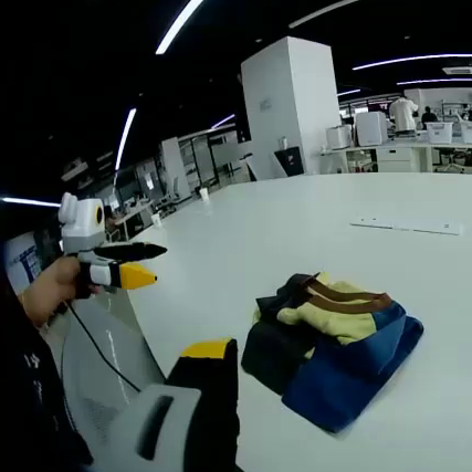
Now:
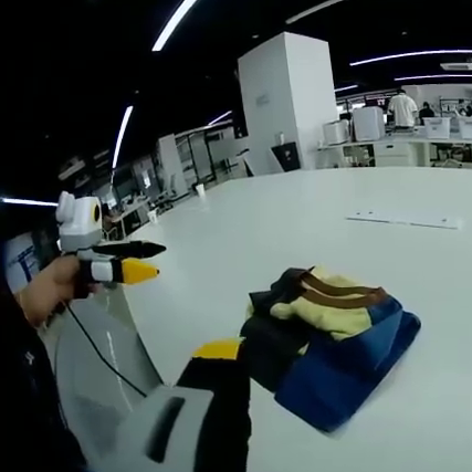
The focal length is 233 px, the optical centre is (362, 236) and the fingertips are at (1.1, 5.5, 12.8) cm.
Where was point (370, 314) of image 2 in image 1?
[375, 319]
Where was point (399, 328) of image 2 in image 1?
[403, 333]
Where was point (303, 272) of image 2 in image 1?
[309, 278]
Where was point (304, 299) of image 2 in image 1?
[310, 304]
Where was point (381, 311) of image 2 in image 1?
[386, 316]
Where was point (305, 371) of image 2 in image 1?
[311, 375]
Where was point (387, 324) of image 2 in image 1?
[392, 328]
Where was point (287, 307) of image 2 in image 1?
[294, 313]
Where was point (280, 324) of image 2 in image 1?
[287, 329]
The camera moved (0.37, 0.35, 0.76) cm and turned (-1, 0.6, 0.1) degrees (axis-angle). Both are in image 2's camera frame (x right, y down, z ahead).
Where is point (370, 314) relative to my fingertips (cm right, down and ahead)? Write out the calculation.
Match in image 1: (375, 319)
Lens distortion: small
Without the rotation = (375, 319) rotated by (1, -0.6, -0.1) degrees = (373, 314)
Disparity in x = 373 - 370 = 3 px, too small to triangulate
Depth by eye: about 27.4 cm
Right of the camera: about 1.0 cm
Down from the camera: about 9.5 cm
From the fingertips = (right, down, depth) - fingertips = (1.0, 9.5, 27.4) - (1.1, 5.5, 12.8) = (-0.1, 4.0, 14.6) cm
Would the fingertips close on that exact spot? no
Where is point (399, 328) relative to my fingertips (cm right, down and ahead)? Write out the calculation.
Match in image 1: (403, 333)
Lens distortion: small
Without the rotation = (403, 333) rotated by (1, -0.6, -0.1) degrees = (400, 328)
Disparity in x = 400 - 399 = 1 px, too small to triangulate
Depth by eye: about 27.6 cm
Right of the camera: about 4.6 cm
Down from the camera: about 11.7 cm
From the fingertips = (right, down, depth) - fingertips = (4.6, 11.7, 27.6) - (1.1, 5.5, 12.8) = (3.5, 6.2, 14.8) cm
Would the fingertips close on that exact spot? no
